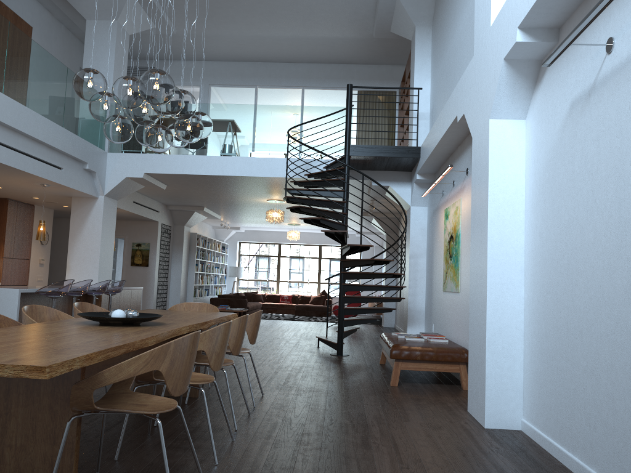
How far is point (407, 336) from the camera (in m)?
7.045
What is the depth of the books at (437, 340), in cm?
675.9
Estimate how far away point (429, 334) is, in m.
7.384
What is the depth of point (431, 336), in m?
7.068
